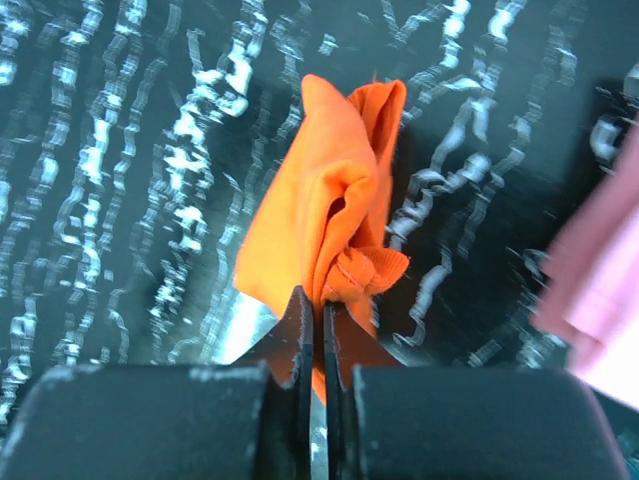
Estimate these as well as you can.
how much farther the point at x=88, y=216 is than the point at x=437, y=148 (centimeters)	9.5
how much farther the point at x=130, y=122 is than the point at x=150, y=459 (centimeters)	35.6
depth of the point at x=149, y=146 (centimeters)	38.1
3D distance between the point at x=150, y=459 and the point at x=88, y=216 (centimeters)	44.4
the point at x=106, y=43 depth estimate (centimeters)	38.9
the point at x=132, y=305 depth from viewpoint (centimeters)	39.5
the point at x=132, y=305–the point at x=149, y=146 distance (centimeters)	16.0
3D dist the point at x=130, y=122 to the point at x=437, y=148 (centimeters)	29.6
